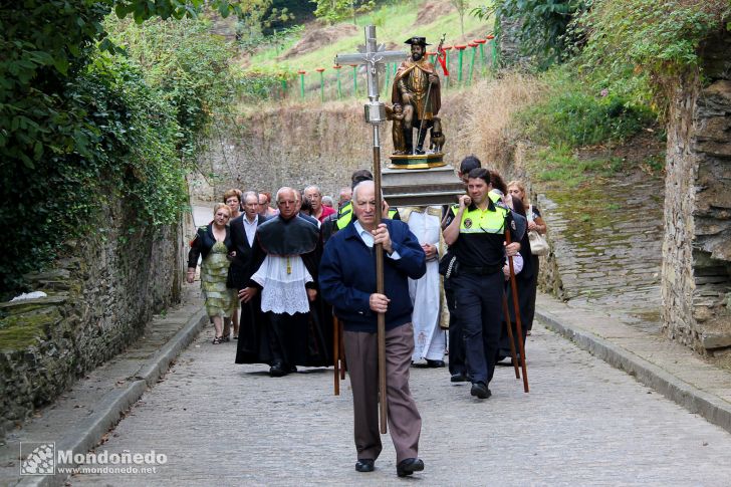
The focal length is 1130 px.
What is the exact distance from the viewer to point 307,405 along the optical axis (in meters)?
10.6

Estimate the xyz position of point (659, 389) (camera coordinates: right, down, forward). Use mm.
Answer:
(2765, 1371, 10680)

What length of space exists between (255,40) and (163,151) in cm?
1227

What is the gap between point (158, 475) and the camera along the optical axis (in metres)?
7.71

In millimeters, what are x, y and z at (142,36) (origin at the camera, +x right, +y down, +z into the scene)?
(-4004, -3707, 20328)

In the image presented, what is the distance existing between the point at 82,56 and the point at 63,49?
3.05 meters

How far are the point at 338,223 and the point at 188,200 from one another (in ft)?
27.0

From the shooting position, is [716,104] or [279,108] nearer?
[716,104]

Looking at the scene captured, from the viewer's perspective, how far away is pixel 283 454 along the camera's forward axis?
8320mm

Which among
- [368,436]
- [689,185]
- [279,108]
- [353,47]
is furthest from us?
[353,47]

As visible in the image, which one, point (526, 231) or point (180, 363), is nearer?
point (526, 231)

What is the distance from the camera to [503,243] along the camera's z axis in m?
10.6

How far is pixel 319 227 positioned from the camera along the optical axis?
13.1m

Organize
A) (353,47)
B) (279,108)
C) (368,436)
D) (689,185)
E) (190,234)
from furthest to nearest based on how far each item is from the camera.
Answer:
(353,47)
(279,108)
(190,234)
(689,185)
(368,436)

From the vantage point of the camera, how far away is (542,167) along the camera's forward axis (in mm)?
23484

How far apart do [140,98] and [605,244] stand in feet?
29.1

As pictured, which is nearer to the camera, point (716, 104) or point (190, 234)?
point (716, 104)

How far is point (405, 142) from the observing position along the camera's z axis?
15.8m

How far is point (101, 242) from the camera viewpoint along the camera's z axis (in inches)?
499

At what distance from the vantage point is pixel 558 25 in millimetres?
26875

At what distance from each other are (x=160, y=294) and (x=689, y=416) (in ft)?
35.4

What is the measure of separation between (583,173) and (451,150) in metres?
11.8

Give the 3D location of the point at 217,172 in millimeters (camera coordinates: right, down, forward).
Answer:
(-5496, -2646, 42094)
